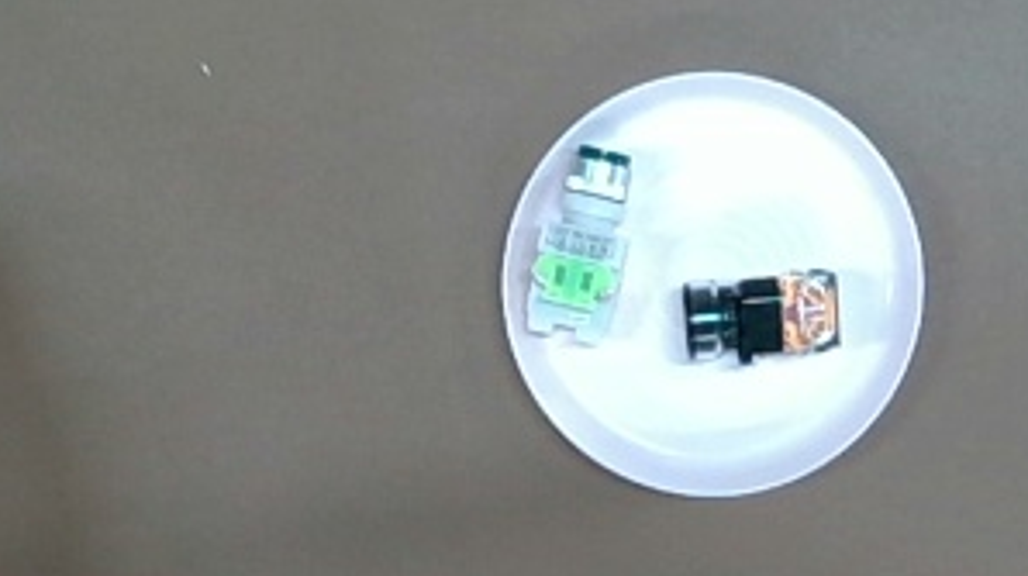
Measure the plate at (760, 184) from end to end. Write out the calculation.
True size: about 18.6 cm
Edge pixels: (501, 284), (922, 284)
Size in the image = 922 - 501 = 421 px
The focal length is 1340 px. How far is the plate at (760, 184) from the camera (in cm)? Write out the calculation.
Depth = focal length * true size / size in the image = 1340 * 18.6 / 421 = 59.2 cm
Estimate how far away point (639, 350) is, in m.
0.60
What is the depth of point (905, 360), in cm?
59.2
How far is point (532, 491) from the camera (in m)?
0.62
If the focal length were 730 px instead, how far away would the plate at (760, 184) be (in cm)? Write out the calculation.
Depth = focal length * true size / size in the image = 730 * 18.6 / 421 = 32.3 cm
